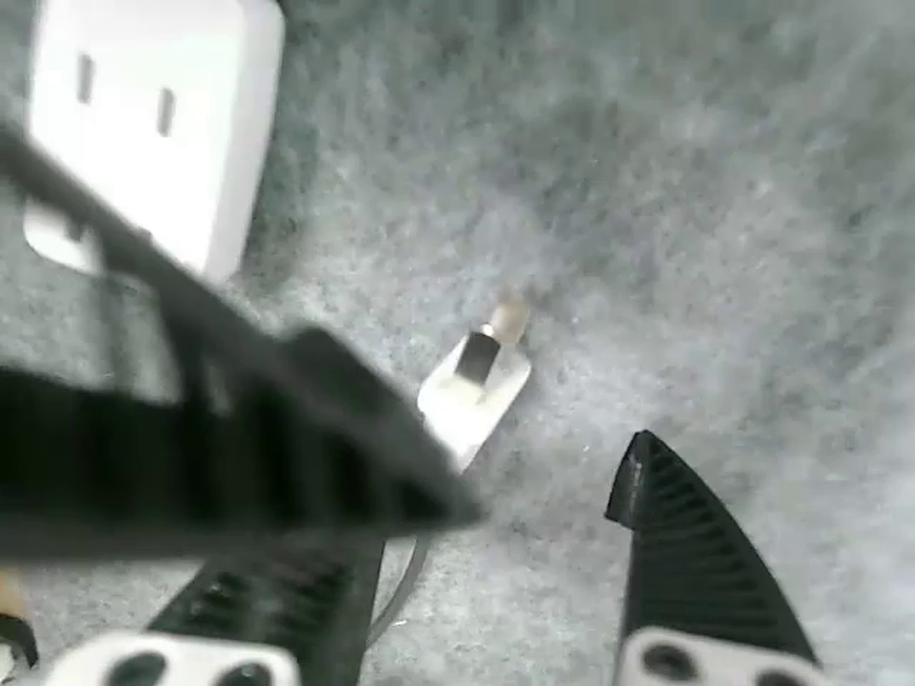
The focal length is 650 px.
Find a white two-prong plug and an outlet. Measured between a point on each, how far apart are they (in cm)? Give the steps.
White two-prong plug: pixel (472, 389), depth ≈ 13.5 cm
Outlet: pixel (153, 96), depth ≈ 10.0 cm
Difference across the image ≈ 6.9 cm
Depth difference = 13.5 - 10.0 = 3.5 cm
Distance = √(difference across the image² + depth difference²) = √(6.9² + 3.5²) = 7.7 cm
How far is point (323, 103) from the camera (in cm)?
11.5
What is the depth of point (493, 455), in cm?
15.1
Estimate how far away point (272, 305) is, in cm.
13.6
